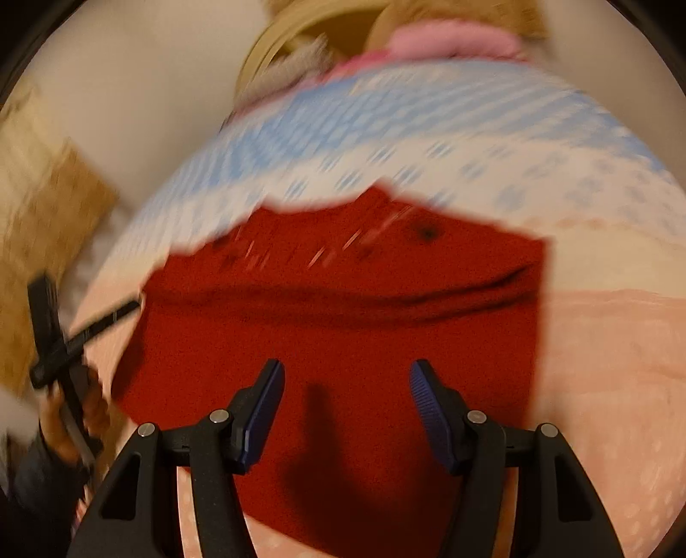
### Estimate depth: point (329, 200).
About 0.289 m

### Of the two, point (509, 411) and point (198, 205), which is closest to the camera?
Point (509, 411)

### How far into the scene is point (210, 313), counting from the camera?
About 0.233 m

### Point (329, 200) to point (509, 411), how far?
About 0.268 m

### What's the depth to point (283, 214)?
About 0.301 m

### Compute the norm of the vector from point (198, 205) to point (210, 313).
About 0.343 m

